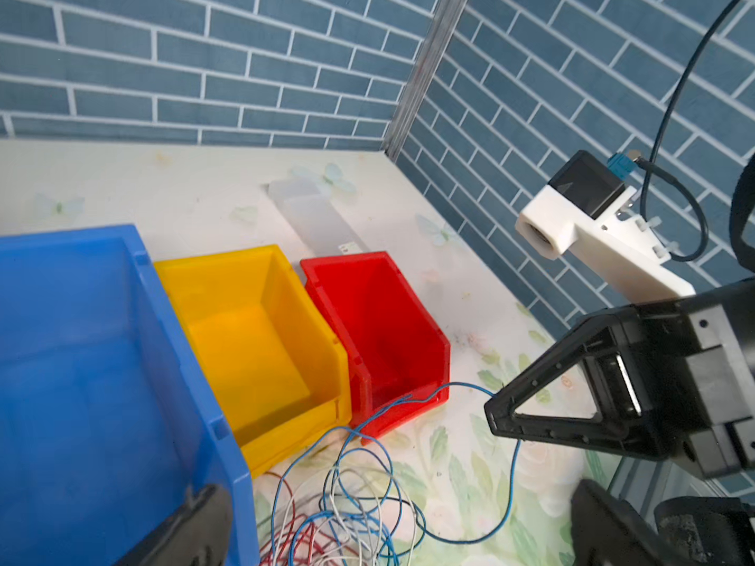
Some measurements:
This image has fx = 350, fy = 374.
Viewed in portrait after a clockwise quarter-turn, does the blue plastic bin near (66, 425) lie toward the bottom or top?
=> top
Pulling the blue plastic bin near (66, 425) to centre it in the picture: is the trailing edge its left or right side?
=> left
